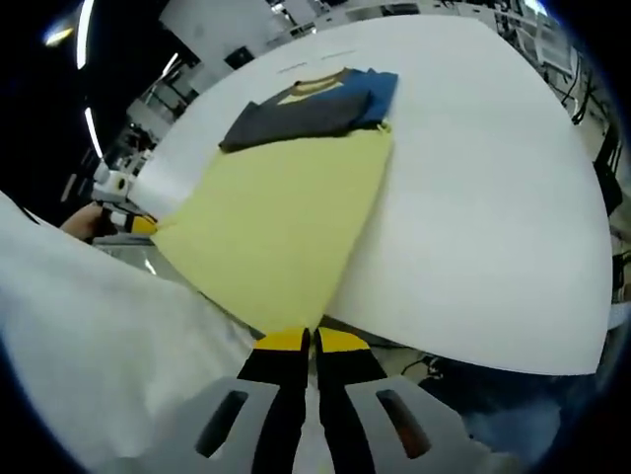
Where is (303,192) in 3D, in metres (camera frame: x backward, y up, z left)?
(-0.203, 0.045, 0.009)

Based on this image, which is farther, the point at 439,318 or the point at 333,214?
the point at 333,214

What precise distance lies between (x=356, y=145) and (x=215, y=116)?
670 mm

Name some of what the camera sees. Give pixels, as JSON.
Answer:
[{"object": "white sleeve", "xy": [90, 326]}]

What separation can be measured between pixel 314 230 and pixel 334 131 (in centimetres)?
14.3

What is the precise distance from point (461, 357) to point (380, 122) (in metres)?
0.24

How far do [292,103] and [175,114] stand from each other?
6.54 m

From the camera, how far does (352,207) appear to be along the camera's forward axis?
16.9 centimetres

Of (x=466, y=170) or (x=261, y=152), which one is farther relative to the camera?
(x=261, y=152)

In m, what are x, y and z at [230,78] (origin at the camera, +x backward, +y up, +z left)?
(-1.045, 1.088, 0.562)

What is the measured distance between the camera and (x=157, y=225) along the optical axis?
0.32 metres

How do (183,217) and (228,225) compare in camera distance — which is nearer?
(228,225)

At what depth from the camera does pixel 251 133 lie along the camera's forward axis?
0.33 meters

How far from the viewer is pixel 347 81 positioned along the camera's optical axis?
28.9 cm

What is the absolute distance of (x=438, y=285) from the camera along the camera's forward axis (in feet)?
0.42

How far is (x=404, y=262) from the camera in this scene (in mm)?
147

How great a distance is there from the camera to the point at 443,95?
0.19m

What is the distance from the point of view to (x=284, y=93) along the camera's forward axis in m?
0.38
